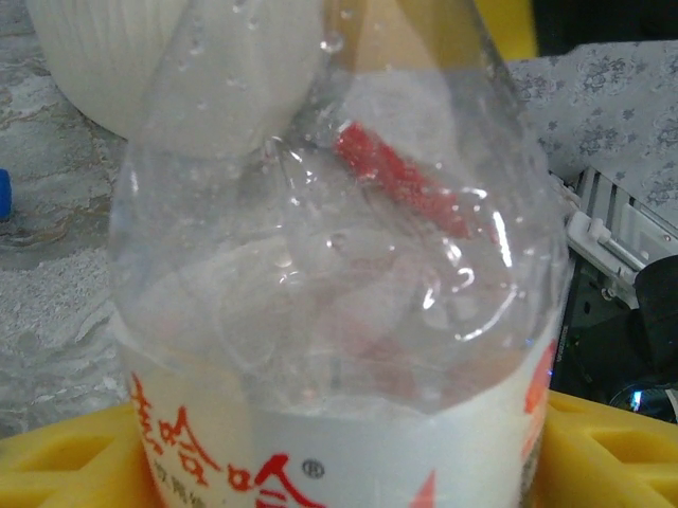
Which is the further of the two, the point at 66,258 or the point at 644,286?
the point at 644,286

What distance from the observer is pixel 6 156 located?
11.30 inches

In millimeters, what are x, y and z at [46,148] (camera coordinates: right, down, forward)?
(-218, -78, 300)

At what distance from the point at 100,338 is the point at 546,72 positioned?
571mm

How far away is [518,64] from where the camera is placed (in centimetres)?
54.0

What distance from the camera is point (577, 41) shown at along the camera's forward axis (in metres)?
0.12

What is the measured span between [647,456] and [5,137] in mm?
387

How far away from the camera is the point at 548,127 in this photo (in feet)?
1.88

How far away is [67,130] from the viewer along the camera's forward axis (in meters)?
0.31

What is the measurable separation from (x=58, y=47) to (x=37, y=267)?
146 millimetres

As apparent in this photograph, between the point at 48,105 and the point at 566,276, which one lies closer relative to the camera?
the point at 48,105

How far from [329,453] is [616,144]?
0.64 m

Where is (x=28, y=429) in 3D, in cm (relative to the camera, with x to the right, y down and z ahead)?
(-16.8, 9.3, 21.8)

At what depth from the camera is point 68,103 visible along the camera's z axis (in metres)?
0.33

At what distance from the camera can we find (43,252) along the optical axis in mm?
264

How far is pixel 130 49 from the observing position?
0.831 feet

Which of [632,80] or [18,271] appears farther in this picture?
[632,80]
